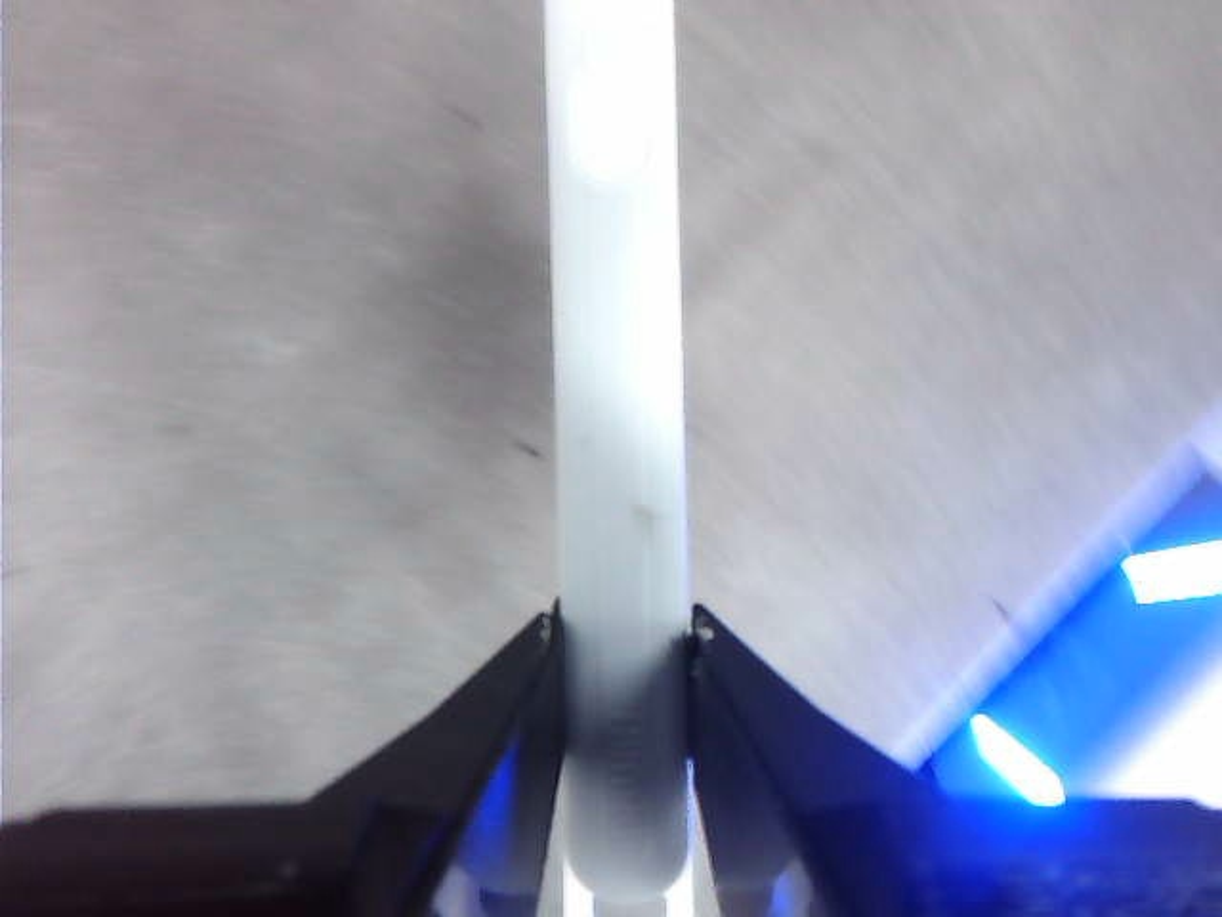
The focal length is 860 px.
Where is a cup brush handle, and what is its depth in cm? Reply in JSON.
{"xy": [615, 381], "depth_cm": 11.4}
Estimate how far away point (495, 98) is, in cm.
30.3
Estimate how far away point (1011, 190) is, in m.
0.280
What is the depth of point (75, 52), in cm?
32.5
